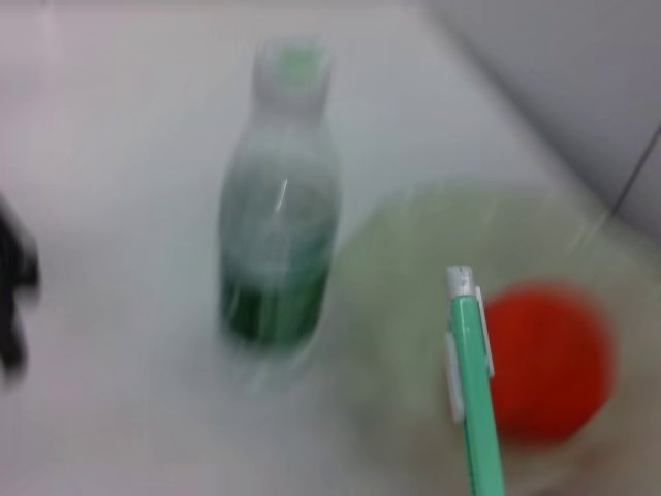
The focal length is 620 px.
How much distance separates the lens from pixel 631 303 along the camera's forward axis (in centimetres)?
38.7

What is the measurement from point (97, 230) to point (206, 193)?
79 mm

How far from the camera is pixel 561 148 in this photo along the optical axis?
1.940 feet

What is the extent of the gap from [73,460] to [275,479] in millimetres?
99

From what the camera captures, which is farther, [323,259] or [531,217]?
[531,217]

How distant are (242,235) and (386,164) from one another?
237 mm

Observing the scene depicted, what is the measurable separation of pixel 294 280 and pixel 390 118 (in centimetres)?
28.5

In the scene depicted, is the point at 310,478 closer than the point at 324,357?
Yes

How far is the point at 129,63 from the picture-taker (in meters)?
0.543

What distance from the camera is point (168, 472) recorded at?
313mm

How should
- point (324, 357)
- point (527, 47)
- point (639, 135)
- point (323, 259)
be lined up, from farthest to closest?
1. point (527, 47)
2. point (639, 135)
3. point (324, 357)
4. point (323, 259)

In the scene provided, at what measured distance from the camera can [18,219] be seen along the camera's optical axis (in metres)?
0.407

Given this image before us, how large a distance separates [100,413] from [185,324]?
69 millimetres

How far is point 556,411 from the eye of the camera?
1.049ft

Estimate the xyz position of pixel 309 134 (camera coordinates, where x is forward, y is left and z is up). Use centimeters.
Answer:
(27.1, 1.2, 5.0)

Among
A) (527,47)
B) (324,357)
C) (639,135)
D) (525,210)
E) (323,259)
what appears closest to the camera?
(323,259)

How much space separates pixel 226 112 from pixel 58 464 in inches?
12.13

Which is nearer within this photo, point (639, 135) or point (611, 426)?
point (611, 426)

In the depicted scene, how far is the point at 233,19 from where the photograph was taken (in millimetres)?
621

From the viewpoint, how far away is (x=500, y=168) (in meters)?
0.524

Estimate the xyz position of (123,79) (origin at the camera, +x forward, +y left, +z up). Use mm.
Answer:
(527, 179, 143)

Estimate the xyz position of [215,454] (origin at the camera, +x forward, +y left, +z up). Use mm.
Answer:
(322, 63, -105)

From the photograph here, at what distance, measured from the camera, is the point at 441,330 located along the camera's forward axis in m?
0.395
